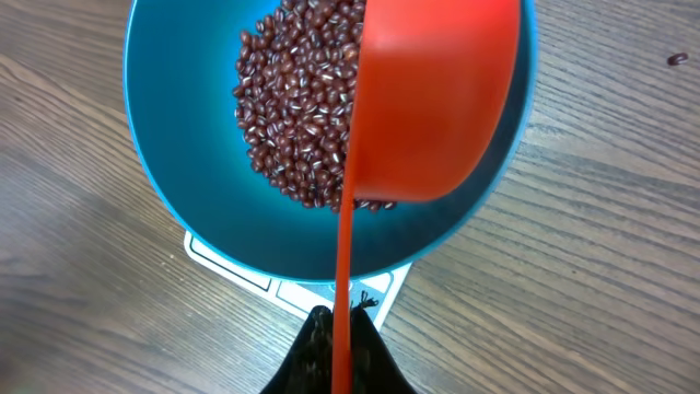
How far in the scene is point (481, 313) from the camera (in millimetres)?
229

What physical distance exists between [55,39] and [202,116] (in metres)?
0.207

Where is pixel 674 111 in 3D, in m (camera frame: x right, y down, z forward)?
(0.181, -0.046, 0.194)

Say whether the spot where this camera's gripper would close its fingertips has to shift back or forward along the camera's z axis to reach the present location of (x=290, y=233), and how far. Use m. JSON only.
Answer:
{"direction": "forward", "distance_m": 0.085}

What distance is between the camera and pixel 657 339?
20.7 centimetres

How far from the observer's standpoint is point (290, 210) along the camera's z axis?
0.191 metres

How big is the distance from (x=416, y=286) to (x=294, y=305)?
8.3 centimetres

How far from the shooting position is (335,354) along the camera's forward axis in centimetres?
6.6

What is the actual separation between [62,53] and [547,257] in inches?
15.44

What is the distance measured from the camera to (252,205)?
7.31 inches

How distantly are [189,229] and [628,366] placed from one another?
0.260 m

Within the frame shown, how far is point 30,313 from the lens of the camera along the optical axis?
1.055 feet

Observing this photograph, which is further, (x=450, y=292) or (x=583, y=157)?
(x=450, y=292)

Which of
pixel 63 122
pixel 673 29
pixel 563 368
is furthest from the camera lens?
pixel 63 122

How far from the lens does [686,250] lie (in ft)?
0.653

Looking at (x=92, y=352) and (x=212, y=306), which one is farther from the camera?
(x=92, y=352)

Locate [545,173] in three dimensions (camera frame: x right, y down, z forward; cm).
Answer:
(11.9, -1.3, 21.2)

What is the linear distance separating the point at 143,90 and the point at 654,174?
10.71 inches

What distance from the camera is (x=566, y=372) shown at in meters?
0.220

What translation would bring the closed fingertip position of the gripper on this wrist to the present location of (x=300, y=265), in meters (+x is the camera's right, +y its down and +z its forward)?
(-0.020, -0.005, 0.058)

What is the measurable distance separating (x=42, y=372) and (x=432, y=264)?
37.0 centimetres

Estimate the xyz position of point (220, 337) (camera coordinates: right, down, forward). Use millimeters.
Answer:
(-99, 111, 277)

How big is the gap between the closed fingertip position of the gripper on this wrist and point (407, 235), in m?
0.065

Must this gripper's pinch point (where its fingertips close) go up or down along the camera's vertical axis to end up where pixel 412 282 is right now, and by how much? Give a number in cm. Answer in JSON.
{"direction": "down", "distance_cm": 2.4}

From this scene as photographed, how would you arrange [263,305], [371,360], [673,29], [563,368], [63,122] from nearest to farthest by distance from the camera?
[371,360], [673,29], [563,368], [263,305], [63,122]

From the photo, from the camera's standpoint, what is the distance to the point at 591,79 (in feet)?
0.662

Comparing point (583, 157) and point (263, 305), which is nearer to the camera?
point (583, 157)
